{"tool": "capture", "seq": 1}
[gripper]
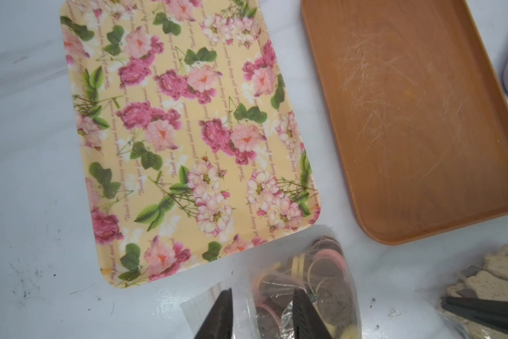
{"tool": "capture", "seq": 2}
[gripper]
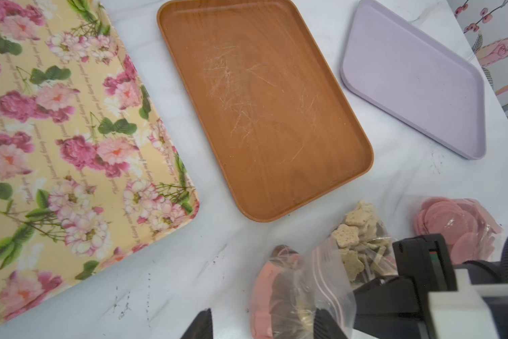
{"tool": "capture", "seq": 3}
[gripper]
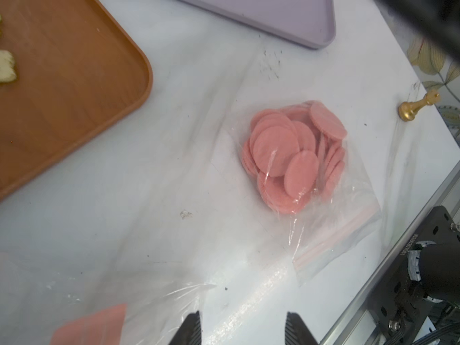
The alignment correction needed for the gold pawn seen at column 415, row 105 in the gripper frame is 9.9 in right and 2.0 in up.
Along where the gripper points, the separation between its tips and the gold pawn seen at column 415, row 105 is 11.5 in.
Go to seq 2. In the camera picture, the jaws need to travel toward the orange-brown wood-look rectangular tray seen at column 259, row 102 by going up.
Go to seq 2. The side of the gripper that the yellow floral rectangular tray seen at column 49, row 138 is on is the left.
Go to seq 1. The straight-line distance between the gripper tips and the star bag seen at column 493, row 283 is 9.3 in.
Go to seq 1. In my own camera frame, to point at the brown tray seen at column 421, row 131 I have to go up.
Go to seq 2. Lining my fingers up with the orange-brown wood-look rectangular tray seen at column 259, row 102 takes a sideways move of 0.3 in left.
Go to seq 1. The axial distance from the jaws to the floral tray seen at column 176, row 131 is 6.3 in.
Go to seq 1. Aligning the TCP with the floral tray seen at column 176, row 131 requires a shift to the left.
